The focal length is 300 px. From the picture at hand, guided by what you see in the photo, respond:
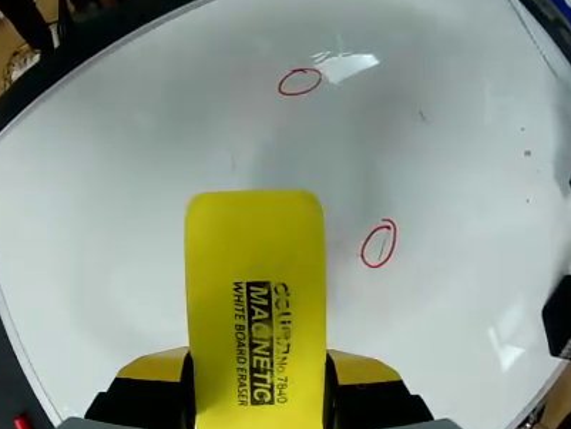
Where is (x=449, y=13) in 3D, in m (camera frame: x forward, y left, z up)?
(0.279, -0.217, 0.257)

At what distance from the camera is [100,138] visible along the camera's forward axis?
22.6cm

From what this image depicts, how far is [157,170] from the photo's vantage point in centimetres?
22.3

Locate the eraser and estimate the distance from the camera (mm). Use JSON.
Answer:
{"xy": [257, 322], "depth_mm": 87}

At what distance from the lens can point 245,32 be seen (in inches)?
9.96

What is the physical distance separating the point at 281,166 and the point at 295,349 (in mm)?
162

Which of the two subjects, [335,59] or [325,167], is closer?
[325,167]

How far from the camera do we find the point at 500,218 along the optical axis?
0.230 metres

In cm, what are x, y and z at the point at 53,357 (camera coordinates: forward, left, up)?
(18.7, 20.6, -12.8)

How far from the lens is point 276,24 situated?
0.256 m

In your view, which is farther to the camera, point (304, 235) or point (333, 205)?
point (333, 205)

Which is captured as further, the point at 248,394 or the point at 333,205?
the point at 333,205

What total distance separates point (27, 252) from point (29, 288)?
0.034 metres

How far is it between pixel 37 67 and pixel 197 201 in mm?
369

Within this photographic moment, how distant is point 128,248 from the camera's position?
21.0 cm

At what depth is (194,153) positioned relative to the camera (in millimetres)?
227

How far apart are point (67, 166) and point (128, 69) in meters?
0.112

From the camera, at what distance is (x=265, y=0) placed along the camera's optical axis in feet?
0.864
